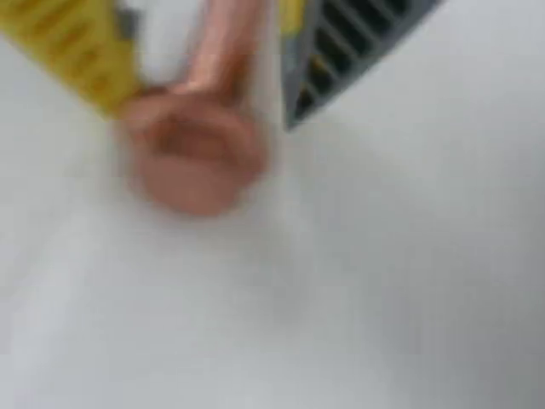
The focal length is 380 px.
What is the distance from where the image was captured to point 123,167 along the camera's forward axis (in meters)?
0.14

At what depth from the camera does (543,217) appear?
11.0cm

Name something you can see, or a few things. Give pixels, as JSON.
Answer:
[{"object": "copper bolt", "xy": [199, 153]}]

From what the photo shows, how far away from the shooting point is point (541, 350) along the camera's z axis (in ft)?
0.41

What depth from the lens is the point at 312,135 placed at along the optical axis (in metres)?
0.12

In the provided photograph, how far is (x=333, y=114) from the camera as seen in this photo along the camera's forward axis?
11.4 centimetres

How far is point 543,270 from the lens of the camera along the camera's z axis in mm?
115

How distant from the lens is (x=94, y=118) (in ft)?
0.43

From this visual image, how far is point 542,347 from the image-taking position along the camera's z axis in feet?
0.41
